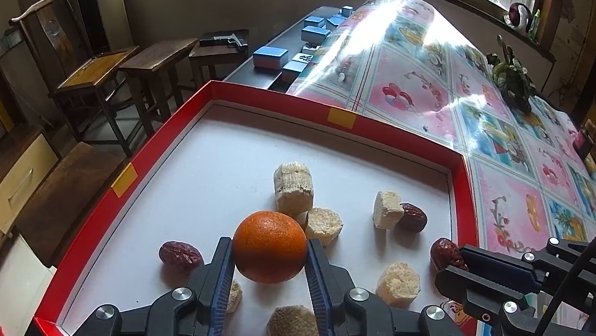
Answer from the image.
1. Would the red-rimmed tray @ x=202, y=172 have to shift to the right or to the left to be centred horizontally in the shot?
right
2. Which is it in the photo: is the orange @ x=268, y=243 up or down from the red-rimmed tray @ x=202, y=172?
down
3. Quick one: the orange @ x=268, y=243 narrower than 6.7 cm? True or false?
true
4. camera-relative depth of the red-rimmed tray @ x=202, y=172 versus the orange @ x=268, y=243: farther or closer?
farther
